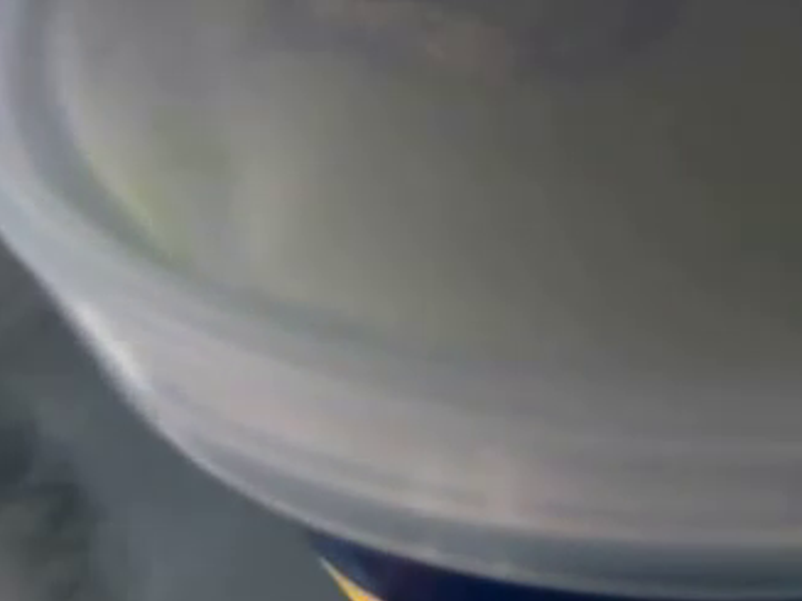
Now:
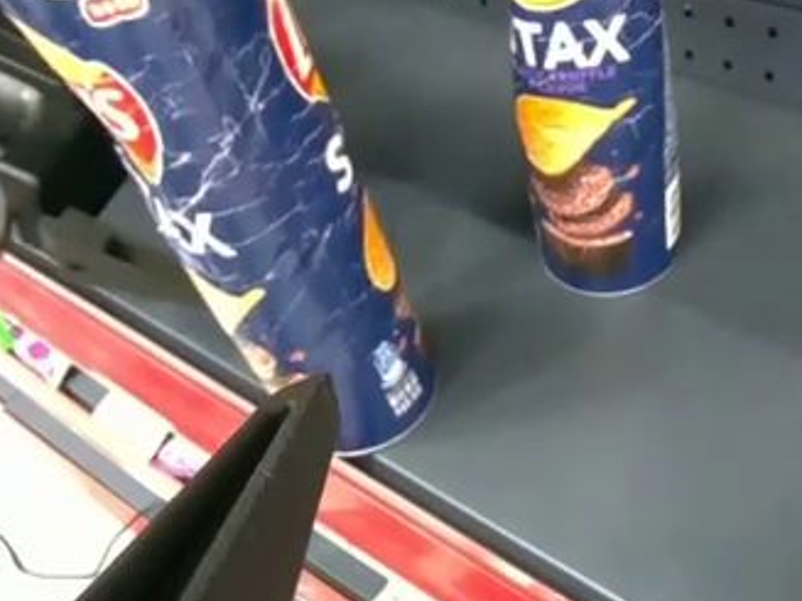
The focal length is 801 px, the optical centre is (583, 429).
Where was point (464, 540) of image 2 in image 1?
out of view
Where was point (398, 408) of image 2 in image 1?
out of view
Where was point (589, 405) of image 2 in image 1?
out of view
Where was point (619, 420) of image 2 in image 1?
out of view
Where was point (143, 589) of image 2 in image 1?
on the gripper
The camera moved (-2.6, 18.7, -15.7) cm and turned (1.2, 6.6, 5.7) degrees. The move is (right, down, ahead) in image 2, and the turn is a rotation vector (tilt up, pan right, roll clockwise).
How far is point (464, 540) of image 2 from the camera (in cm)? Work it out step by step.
In image 1: out of view, so can't triangulate
Depth ≈ 29.1 cm
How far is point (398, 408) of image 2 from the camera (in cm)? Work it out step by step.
In image 1: out of view, so can't triangulate
Depth ≈ 31.4 cm
